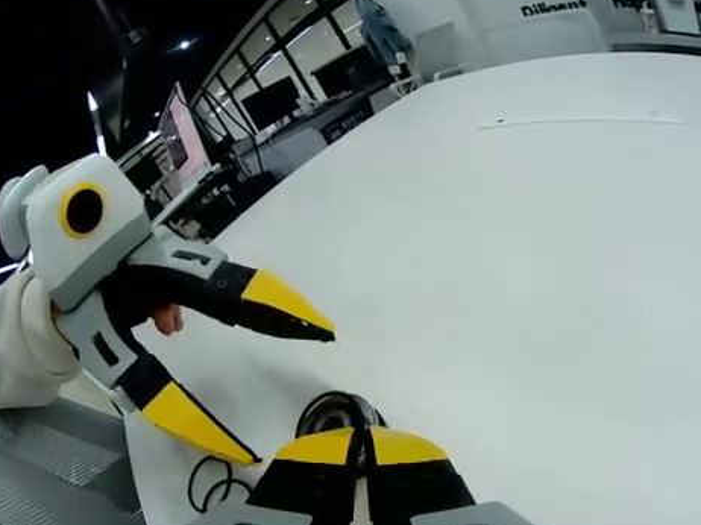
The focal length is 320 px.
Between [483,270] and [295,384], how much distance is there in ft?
0.467

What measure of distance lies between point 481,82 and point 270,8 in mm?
3908

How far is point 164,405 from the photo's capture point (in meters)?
0.111

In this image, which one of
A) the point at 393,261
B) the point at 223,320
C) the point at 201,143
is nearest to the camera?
the point at 223,320

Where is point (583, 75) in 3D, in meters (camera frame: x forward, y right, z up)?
(0.421, 0.447, 0.370)

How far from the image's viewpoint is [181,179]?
34.40 inches

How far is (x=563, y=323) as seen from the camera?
0.442 ft

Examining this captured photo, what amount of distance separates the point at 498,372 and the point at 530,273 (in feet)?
0.225

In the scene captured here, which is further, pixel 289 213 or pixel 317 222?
pixel 289 213

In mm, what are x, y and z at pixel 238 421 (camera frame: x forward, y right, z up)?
(193, -77, -108)

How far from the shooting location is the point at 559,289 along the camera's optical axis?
152 millimetres

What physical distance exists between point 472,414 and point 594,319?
3.09 inches

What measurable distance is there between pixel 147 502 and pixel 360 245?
0.295 meters

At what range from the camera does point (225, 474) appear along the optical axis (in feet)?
0.522

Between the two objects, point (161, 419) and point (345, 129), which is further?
point (345, 129)

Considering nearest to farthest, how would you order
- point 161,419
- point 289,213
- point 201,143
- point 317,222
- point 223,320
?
point 161,419
point 223,320
point 317,222
point 289,213
point 201,143

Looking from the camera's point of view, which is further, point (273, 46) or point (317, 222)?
point (273, 46)

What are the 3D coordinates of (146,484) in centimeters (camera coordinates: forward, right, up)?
(17.4, -16.7, -17.7)

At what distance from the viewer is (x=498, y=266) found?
7.50 inches

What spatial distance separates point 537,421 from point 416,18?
2.518 meters

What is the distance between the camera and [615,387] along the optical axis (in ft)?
0.312

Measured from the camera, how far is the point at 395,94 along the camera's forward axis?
2.230 metres

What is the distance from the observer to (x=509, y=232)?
0.686 ft
